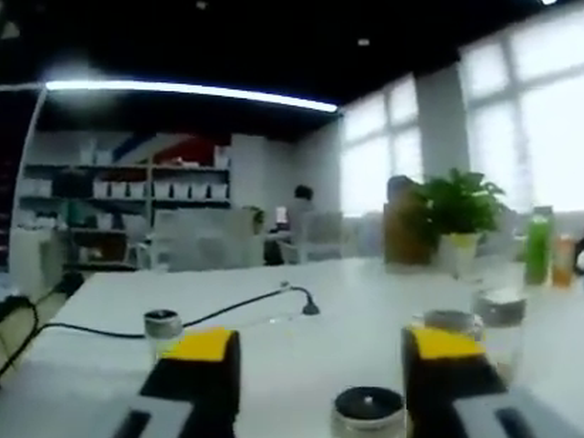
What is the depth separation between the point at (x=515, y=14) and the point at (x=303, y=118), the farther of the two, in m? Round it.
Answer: 3.8
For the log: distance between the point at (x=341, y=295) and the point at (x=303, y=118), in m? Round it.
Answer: 5.2
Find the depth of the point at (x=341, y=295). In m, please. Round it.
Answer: 0.7
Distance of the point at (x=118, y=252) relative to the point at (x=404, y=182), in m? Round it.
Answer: 4.6
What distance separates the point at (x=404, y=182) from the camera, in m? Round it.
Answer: 1.8
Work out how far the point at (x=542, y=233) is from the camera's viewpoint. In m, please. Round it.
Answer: 0.6
